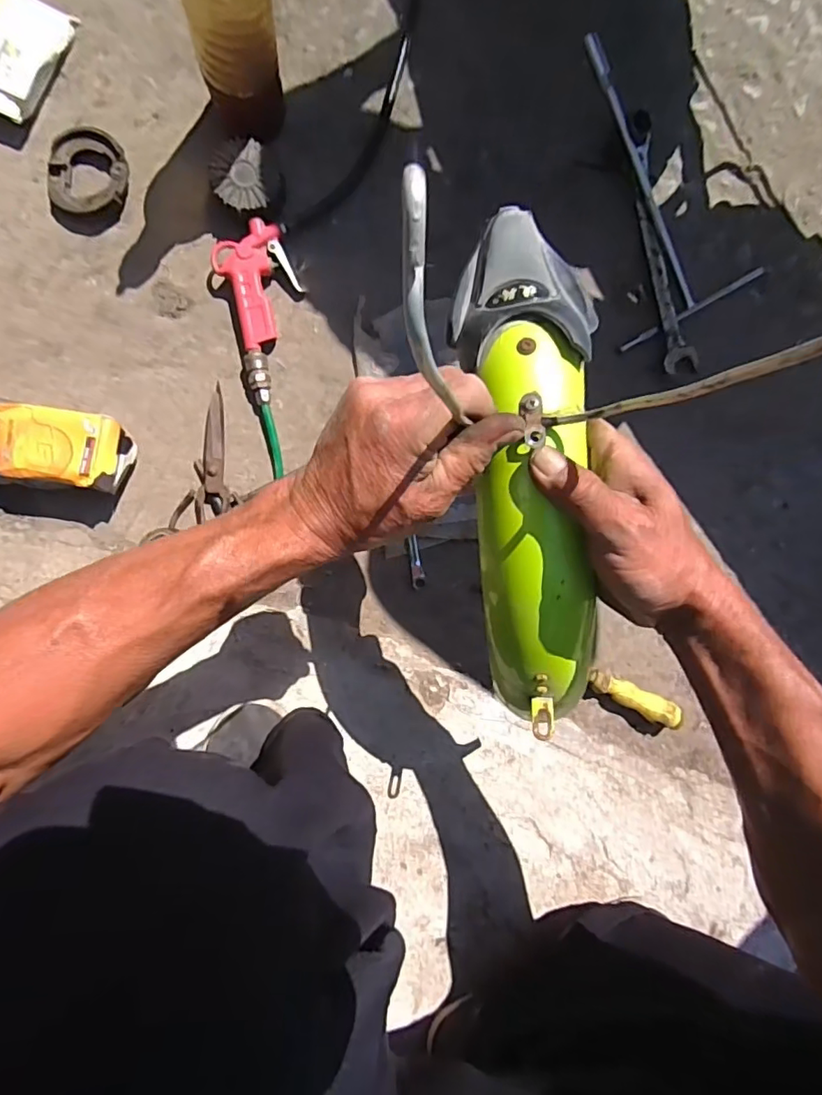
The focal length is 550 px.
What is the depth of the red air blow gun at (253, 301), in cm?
57.1
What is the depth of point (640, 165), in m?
0.551
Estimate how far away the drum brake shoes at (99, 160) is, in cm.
55.6
